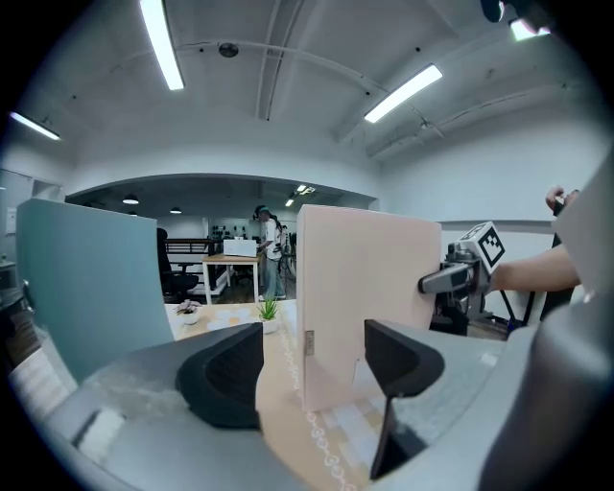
(1) Between the spot at pixel [283, 145] and the spot at pixel [404, 129], how far is it? (Unit: meters) A rough figure will do. Digits only.
Solution: 2.3
(2) how far is the spot at pixel [216, 166] from the spot at pixel [363, 163] in real life
(Unit: meters) A rough figure will do. Digits only.
Solution: 3.0
(3) In this picture, how far from the camera is the spot at pixel [216, 166]? (Unit: meters) A rough figure will do. Digits only.
Solution: 2.0
(4) Give me the range from the camera to the spot at pixel [404, 129]. (Unit: meters) A rough figure will do. Digits only.
Solution: 2.0
(5) distance camera the spot at pixel [210, 282]
(Unit: meters) A rough figure will do. Digits only.
Solution: 2.2
(6) How far are the spot at pixel [422, 193] and the spot at pixel [210, 282] from each other? (Unit: meters) A rough figure will do. Digits only.
Solution: 4.2
(7) Depth of the spot at pixel [422, 193] minus depth of the spot at pixel [271, 374]? (Unit: meters) A rough figure will do. Digits only.
Solution: 2.0
